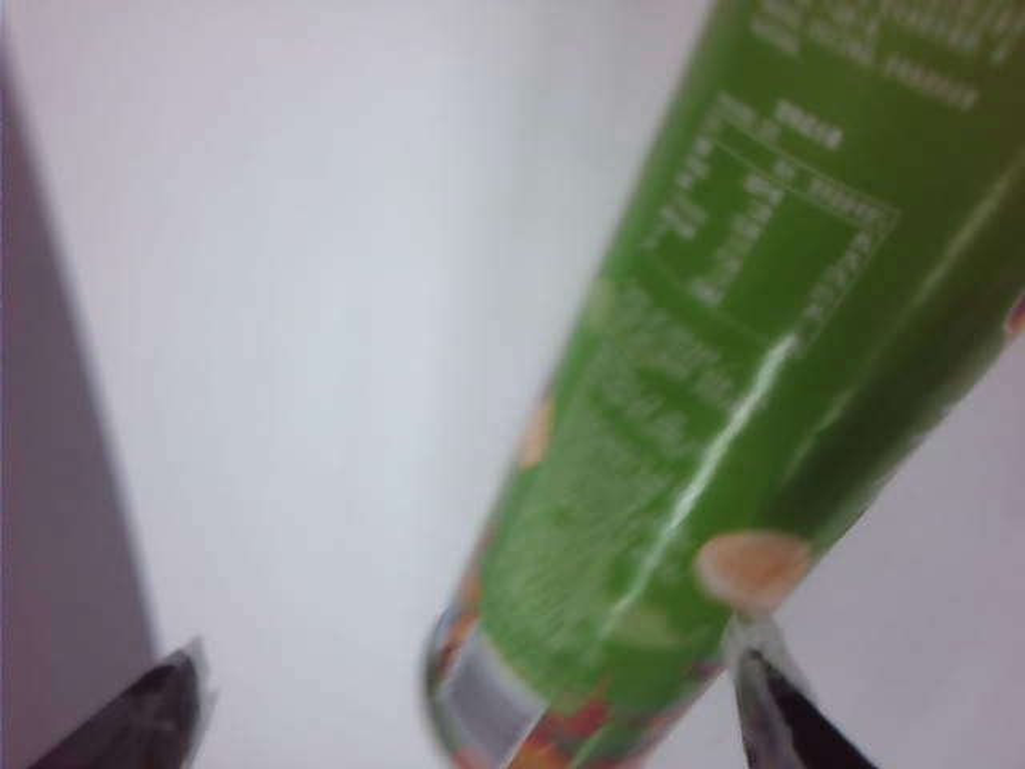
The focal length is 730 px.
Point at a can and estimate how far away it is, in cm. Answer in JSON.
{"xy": [809, 281], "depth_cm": 10.8}
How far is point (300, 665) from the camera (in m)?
0.345
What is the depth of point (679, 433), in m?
0.126
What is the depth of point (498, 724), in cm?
17.2
